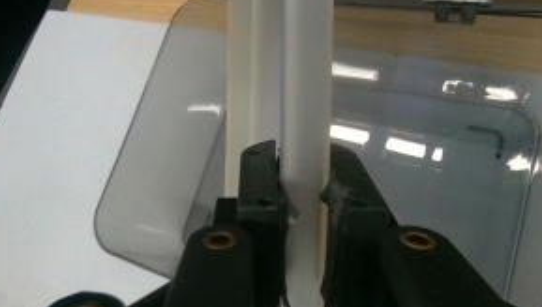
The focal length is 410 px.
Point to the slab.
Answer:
(284, 51)

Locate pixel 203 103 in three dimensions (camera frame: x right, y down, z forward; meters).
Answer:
(-0.052, -0.038, 0.312)

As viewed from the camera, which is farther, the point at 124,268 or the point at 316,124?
the point at 124,268

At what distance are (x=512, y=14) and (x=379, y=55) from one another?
4.87 inches

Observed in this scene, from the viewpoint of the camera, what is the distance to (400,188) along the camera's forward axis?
0.282 metres

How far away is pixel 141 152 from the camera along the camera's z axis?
0.849 ft

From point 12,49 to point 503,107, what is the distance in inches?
58.34

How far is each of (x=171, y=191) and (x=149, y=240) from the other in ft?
0.137

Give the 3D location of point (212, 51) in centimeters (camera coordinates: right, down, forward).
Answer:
(-4.4, -7.7, 30.4)

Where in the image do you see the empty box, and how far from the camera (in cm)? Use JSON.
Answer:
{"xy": [458, 146], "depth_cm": 27.8}

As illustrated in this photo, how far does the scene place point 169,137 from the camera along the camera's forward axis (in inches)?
11.06

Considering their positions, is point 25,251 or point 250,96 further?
point 25,251

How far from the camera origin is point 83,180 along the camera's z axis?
1.225 feet

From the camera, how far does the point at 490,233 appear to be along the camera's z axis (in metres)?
0.257

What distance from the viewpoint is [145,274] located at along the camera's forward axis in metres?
0.325

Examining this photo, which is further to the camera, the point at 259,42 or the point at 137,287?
the point at 137,287

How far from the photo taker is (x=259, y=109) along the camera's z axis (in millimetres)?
179

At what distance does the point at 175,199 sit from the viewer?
310 mm

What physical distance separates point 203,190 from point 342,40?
16.4 centimetres
